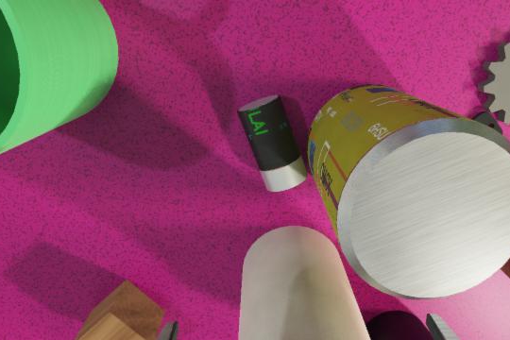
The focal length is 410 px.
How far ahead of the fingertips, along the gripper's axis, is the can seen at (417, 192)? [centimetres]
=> Around 2 centimetres forward.
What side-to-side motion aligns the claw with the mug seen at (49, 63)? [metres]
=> About 0.09 metres left, I think.
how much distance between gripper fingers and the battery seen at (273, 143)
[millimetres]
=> The gap is 109 millimetres.
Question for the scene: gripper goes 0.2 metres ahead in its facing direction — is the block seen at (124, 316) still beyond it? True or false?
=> False.
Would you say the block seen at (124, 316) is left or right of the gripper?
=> Easy: left.
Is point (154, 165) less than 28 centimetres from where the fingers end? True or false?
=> True.
